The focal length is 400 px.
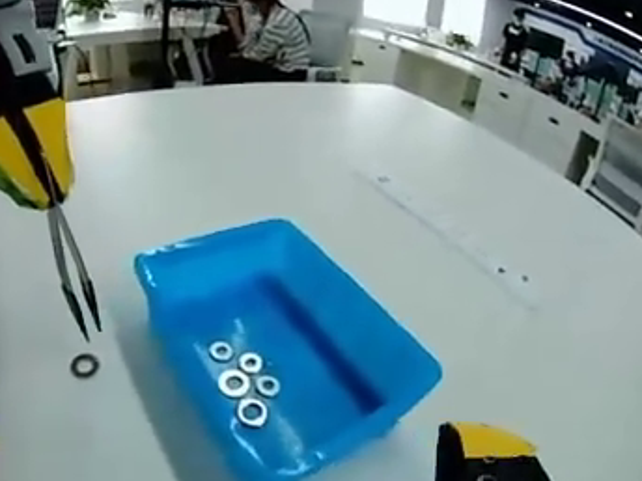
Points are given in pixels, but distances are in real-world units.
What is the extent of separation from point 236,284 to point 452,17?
618.6cm

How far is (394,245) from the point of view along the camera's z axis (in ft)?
1.33

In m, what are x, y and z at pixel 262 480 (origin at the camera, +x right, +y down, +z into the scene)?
(-0.019, 0.099, 0.140)

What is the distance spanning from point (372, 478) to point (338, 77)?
8.049 feet

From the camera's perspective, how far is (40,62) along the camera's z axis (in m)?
0.14

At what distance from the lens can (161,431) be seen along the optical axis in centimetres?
19.1

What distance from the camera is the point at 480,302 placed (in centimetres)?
35.8

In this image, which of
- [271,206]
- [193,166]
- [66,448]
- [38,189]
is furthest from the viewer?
[193,166]

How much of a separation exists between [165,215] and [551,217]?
0.59 metres

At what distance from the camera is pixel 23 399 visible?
0.17 metres

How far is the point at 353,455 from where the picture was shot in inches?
8.24

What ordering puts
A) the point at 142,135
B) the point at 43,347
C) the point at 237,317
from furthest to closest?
1. the point at 142,135
2. the point at 237,317
3. the point at 43,347

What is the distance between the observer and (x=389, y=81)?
9.954ft

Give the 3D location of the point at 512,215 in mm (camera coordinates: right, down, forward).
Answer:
(294, -38, 548)

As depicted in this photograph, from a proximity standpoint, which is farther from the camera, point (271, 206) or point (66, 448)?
point (271, 206)

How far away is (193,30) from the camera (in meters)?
1.90

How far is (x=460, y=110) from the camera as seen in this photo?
3238mm

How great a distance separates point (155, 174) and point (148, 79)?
248.3 cm

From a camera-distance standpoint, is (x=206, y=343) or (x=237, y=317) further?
(x=237, y=317)

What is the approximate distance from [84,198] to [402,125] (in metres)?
0.63

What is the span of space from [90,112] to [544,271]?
28.95 inches

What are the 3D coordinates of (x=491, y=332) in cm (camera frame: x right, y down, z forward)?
(15.8, 7.9, 32.7)

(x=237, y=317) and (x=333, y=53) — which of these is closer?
(x=237, y=317)
